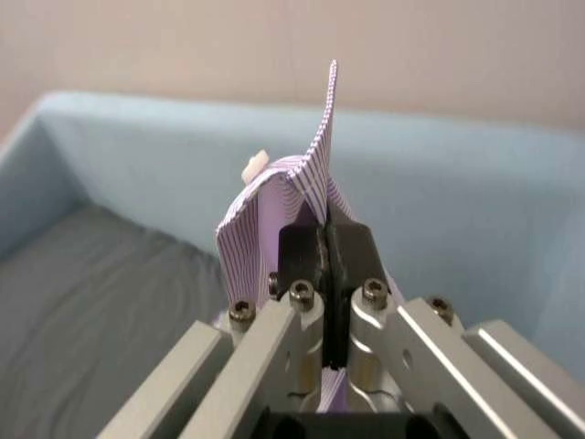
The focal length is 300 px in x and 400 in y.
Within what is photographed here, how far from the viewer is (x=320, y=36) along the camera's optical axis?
2.249 ft

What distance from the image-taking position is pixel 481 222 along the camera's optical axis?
21.57 inches

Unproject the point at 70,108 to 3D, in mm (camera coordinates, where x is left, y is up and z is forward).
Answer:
(884, 344, 1187)

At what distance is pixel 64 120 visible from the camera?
1205 mm

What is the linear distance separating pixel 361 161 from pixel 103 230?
111.8cm

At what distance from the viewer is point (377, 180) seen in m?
0.622

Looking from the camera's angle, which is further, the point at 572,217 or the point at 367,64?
the point at 367,64

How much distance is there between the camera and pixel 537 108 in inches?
21.58

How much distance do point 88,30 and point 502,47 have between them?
1.292 metres

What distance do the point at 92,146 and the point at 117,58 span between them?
11.75 inches

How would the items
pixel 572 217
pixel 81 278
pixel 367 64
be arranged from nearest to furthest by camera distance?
pixel 572 217 < pixel 367 64 < pixel 81 278

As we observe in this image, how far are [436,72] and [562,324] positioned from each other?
0.404 meters

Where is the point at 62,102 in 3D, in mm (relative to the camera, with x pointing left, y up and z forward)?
(960, 377, 1241)

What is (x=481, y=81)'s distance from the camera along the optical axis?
0.573 metres

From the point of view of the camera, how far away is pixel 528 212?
1.647 ft

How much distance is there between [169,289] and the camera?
0.946 metres

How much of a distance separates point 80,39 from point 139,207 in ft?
1.724

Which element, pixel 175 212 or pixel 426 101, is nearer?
pixel 426 101

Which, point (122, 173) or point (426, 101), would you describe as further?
point (122, 173)

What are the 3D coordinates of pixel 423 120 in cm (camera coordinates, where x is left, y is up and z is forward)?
(-28.7, 16.1, 62.4)

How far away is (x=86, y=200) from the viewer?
1422 mm

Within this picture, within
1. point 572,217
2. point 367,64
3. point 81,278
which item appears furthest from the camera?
point 81,278

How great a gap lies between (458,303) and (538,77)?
0.356 metres
